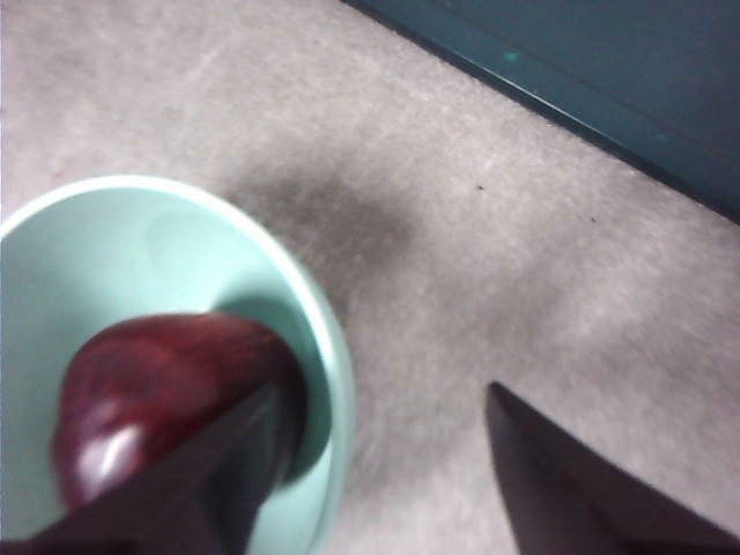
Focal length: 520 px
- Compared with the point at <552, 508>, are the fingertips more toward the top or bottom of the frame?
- The fingertips are closer to the top edge than the point at <552, 508>.
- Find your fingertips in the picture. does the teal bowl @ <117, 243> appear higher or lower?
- In the picture, the teal bowl @ <117, 243> appears higher than the fingertips.
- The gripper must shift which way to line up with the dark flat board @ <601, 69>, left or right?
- For the dark flat board @ <601, 69>, it's right.
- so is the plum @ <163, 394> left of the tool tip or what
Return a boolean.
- true
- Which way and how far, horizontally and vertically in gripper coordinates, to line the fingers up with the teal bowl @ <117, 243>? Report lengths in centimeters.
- The gripper should go 7.8 centimeters to the left and 2.6 centimeters up.
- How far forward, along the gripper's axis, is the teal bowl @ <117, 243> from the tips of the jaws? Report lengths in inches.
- Around 1.7 inches to go.
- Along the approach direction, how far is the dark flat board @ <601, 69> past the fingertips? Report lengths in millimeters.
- 60 millimeters in the pointing direction.
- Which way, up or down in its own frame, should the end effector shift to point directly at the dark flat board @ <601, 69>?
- You'd move up.
